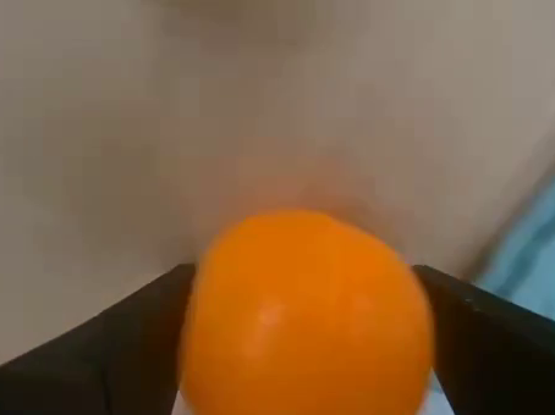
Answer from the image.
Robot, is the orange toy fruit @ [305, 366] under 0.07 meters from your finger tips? Yep.
